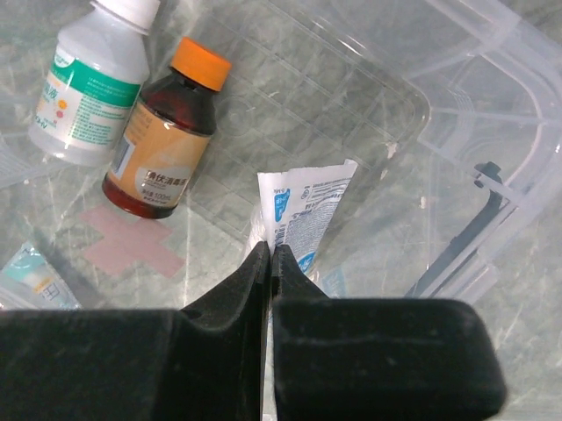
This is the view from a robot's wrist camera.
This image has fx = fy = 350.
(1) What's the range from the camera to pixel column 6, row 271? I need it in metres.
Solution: That's 0.261 m.
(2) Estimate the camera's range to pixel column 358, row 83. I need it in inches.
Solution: About 7.9 in from the camera.
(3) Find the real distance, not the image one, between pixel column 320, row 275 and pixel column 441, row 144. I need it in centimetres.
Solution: ~11.6 cm
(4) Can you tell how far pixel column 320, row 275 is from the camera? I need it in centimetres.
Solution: Around 24.2 cm.
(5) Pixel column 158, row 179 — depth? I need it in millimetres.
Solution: It's roughly 187 mm from the lens.
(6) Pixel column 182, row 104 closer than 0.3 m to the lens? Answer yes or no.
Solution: yes
